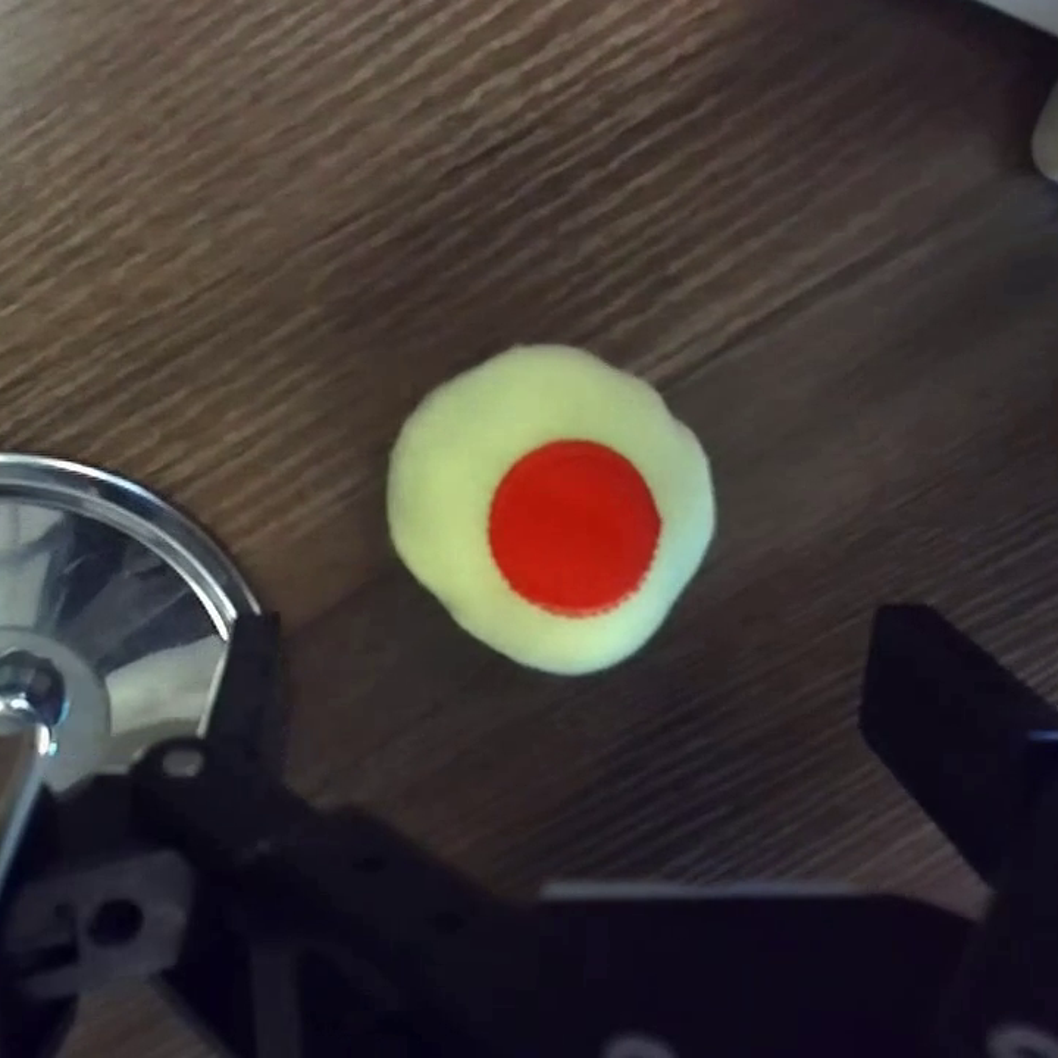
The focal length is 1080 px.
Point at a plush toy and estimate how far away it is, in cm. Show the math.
Position in the image: (553, 512)
Opposite edges: (411, 413), (682, 590)
Apparent size = √((682 − 411)² + (590 − 413)²) = 324 px
Real size ≈ 5.8 cm
Distance = focal length × real size / apparent size = 1080 × 5.8 / 324 = 19.3 cm
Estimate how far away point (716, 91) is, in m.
0.185
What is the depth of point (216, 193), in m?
0.181
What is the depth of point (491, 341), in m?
0.194
